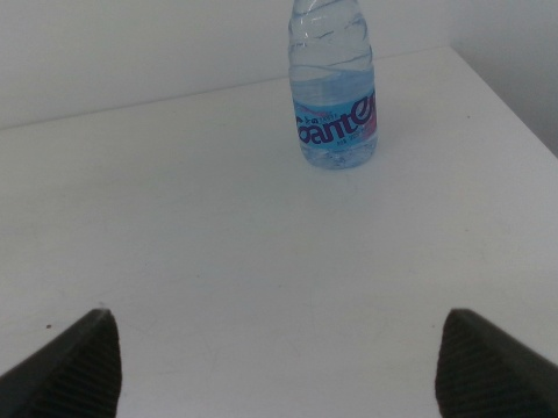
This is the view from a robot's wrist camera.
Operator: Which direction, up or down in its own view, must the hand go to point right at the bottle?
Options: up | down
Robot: up
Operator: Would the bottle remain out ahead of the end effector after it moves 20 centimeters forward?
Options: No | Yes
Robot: Yes
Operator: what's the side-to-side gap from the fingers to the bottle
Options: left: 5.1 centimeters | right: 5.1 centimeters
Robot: right: 5.1 centimeters
